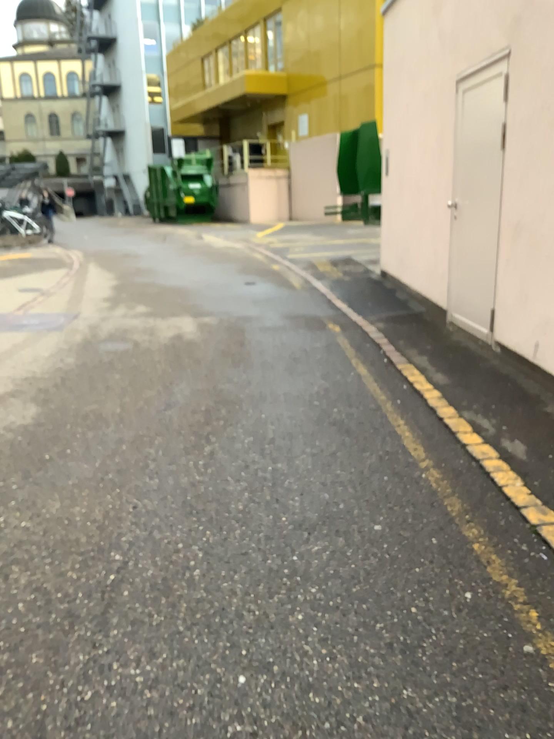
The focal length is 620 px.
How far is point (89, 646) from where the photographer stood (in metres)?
1.86

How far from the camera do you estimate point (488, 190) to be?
15.4ft

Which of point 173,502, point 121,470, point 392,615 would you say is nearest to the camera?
point 392,615

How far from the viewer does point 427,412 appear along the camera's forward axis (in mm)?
3719

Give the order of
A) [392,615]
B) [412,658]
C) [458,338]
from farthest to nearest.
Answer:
1. [458,338]
2. [392,615]
3. [412,658]

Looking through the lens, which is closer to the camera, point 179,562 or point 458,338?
point 179,562

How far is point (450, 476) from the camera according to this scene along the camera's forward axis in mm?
2949

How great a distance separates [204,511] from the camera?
263cm

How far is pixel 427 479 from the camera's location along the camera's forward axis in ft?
9.57

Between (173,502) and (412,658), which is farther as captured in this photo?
(173,502)

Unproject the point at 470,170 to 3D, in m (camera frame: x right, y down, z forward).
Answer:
(1.56, -1.53, 4.97)

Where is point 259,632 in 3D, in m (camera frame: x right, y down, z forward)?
(-0.05, 0.84, 1.93)

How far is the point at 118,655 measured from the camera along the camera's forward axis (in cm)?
182

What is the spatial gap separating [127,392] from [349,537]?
6.82 feet

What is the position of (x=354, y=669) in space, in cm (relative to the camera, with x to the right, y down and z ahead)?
(23, 89, 178)

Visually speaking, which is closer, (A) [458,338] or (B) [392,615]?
(B) [392,615]

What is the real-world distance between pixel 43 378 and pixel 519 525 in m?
3.29

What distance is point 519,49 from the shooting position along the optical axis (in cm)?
405

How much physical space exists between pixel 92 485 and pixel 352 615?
4.62 ft

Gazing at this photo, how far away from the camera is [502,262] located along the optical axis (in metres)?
4.41

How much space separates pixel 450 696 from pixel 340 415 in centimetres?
205

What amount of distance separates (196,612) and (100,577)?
0.40 meters

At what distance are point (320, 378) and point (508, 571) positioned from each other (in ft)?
7.25
